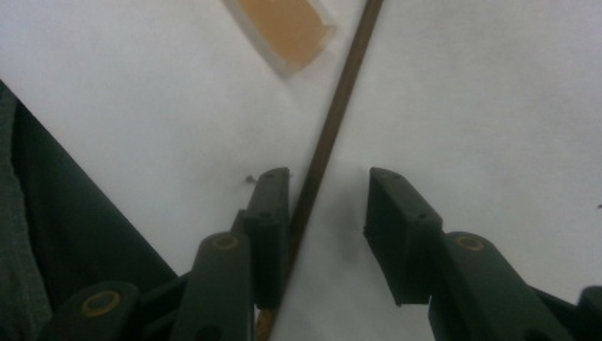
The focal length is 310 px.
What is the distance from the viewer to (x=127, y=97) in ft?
0.366

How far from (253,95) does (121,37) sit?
0.052 metres

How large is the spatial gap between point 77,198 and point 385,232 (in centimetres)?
17.2

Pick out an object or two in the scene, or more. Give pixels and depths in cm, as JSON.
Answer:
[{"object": "chopstick", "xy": [348, 78], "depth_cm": 11.0}]

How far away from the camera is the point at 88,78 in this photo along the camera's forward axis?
11.1cm

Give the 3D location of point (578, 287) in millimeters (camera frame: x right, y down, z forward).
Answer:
(104, 44, 115)

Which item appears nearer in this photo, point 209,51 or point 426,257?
point 426,257

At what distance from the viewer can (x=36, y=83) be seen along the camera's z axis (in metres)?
0.112

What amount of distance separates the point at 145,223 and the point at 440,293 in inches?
4.00

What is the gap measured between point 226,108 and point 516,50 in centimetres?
10.5

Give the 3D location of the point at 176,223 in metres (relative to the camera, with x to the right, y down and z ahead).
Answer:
(-0.046, 0.020, 0.115)

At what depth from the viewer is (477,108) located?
0.110 meters

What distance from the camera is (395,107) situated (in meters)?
0.111

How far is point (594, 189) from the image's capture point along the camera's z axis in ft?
0.366

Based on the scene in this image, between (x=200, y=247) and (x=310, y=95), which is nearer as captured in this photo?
(x=200, y=247)

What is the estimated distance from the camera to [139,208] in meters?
0.115

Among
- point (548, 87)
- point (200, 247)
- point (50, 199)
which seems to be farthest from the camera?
point (50, 199)

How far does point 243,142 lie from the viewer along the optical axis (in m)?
0.113
